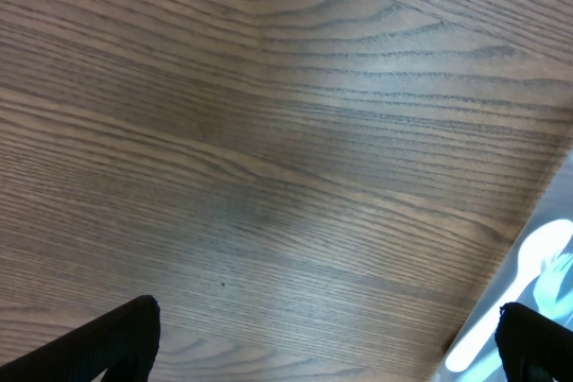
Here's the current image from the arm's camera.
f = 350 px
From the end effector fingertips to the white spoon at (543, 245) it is 24 cm.
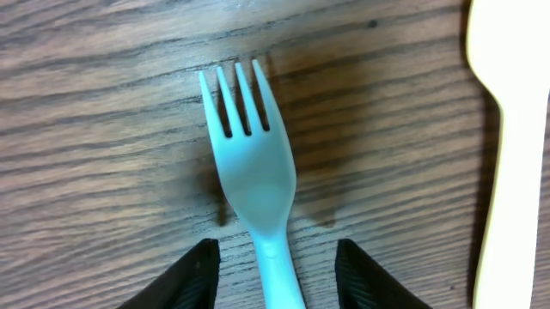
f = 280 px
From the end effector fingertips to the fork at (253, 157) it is 3 cm.
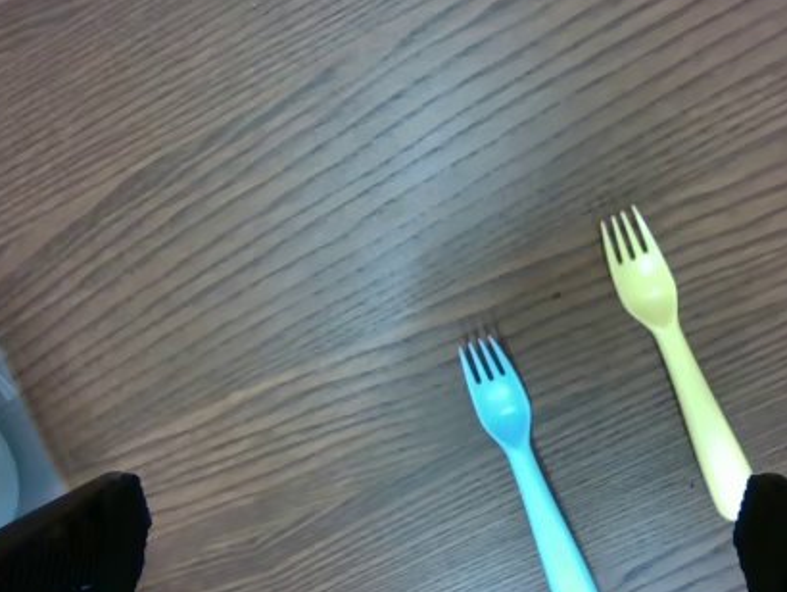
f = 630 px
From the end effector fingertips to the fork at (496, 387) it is 20 cm.
